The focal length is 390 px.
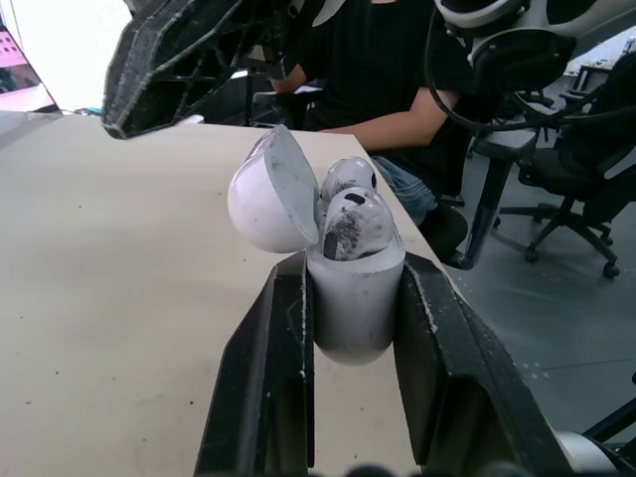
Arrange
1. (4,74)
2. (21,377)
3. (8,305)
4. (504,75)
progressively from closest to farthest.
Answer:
(21,377)
(8,305)
(504,75)
(4,74)

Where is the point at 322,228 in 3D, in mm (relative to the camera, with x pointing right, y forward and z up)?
(0, 78, 2)

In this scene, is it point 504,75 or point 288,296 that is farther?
point 504,75

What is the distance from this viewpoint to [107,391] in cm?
16.3

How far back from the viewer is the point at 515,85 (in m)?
0.265

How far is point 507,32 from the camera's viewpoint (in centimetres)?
24.4

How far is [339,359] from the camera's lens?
0.278 feet

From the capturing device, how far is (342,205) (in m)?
0.076

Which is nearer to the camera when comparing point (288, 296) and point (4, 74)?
point (288, 296)

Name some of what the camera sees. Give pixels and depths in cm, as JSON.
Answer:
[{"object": "white glossy earbud case", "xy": [353, 288], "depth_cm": 7.3}]

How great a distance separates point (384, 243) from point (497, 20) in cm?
23.3

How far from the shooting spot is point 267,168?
7.0 cm

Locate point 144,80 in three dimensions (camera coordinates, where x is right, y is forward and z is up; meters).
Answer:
(-0.041, 0.090, 0.037)

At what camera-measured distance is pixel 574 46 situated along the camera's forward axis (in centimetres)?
23.3

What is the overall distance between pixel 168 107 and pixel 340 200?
5.7cm

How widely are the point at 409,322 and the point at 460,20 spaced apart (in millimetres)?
241

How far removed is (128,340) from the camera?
0.614 feet

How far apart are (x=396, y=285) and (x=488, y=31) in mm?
239
